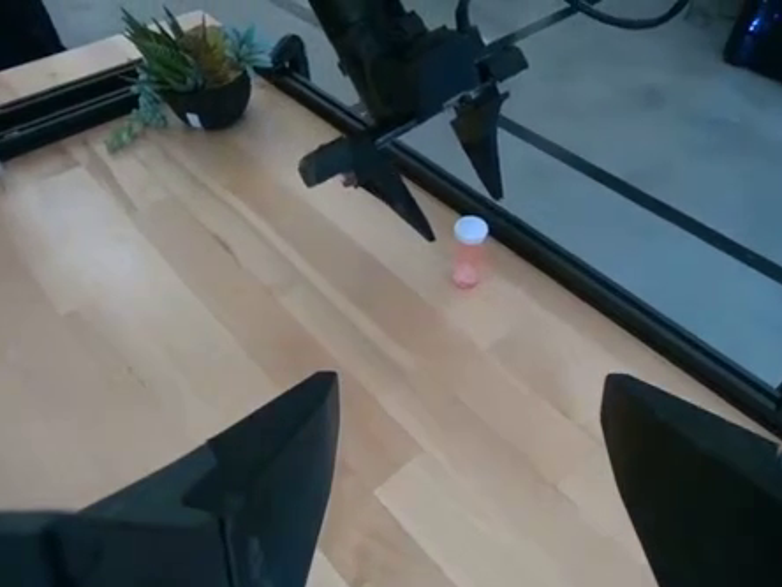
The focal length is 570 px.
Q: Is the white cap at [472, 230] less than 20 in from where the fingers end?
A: yep
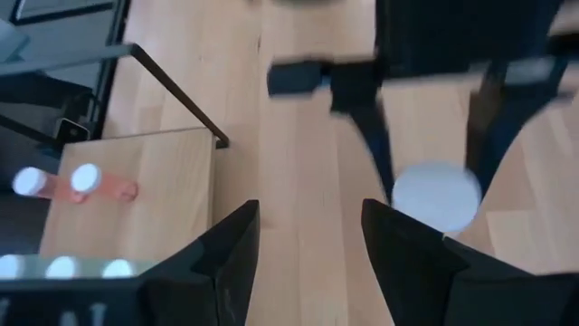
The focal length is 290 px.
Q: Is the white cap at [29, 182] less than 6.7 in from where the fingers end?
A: nope
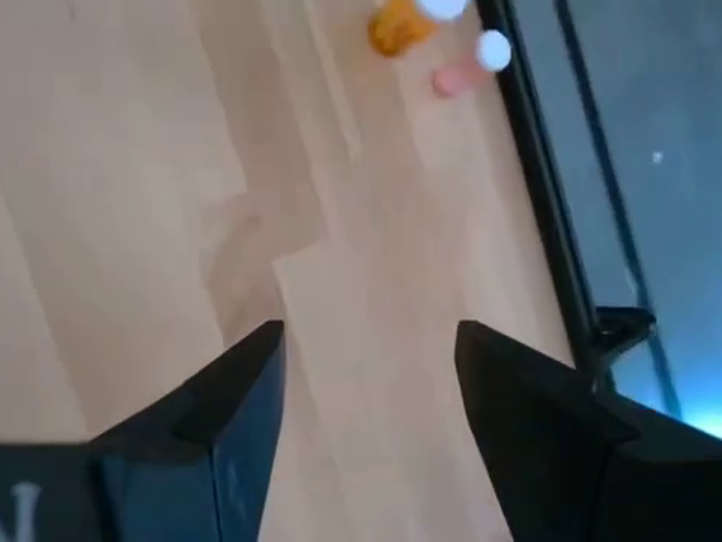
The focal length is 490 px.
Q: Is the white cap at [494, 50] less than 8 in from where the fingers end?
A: nope
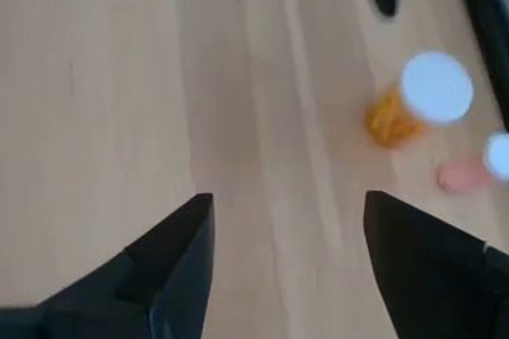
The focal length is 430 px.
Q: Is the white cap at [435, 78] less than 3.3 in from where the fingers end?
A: nope
